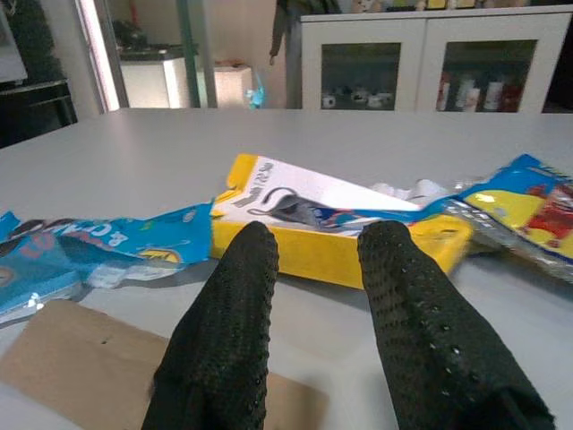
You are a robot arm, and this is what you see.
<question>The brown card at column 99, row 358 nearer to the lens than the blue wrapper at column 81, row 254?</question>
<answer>yes</answer>
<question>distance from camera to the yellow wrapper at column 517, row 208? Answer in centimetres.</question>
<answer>about 24.0 centimetres</answer>
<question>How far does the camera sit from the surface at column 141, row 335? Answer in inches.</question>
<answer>about 7.1 inches</answer>
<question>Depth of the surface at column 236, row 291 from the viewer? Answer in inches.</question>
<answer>about 2.7 inches</answer>
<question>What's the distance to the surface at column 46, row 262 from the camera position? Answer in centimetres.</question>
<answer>about 22.8 centimetres</answer>
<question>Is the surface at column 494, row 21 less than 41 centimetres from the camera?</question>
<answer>no</answer>
